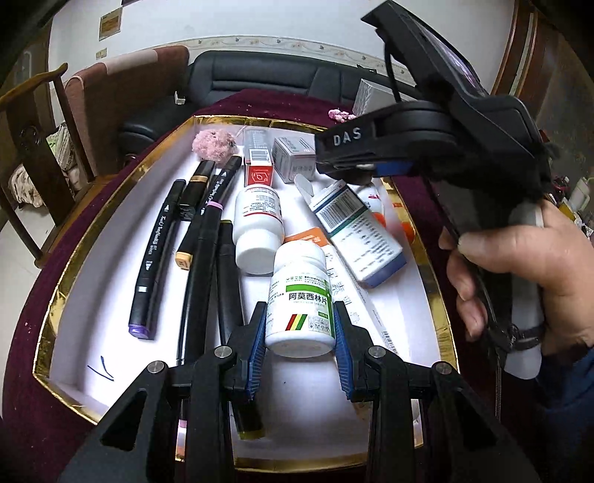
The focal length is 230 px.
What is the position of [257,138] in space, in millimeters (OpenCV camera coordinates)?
(-47, -128, 234)

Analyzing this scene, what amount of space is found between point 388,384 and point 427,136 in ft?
0.293

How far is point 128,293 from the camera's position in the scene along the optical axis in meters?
0.124

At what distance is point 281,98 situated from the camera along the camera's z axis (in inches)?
18.46

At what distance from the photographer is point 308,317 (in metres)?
0.096

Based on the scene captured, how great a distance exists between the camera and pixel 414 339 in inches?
5.31

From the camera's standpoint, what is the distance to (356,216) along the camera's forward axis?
155 mm

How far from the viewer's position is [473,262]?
9.1 cm

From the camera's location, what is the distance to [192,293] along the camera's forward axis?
11.7cm

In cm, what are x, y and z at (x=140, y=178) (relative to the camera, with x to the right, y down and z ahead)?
(-13.7, -6.3, 15.6)

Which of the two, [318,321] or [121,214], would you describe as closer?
[318,321]

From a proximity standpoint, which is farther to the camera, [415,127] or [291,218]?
[291,218]

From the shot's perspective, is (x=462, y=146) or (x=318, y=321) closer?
(x=462, y=146)

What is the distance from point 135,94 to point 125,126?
227mm

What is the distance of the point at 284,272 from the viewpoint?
11.4 cm

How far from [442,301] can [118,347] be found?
0.673 ft

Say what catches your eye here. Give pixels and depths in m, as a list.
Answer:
- white pill bottle (302, 301): 0.100 m
- markers (156, 256): 0.132 m

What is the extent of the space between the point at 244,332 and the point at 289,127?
258 mm
